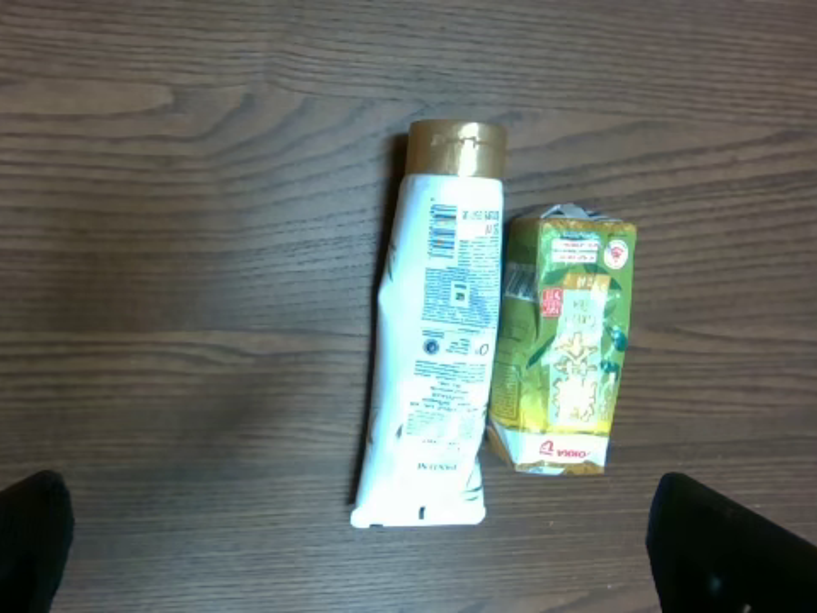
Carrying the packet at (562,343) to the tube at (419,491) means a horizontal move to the left in the frame.
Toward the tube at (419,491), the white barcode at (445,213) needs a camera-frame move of 8mm to the left, 139mm down and 29mm forward.
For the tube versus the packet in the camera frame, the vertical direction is down.
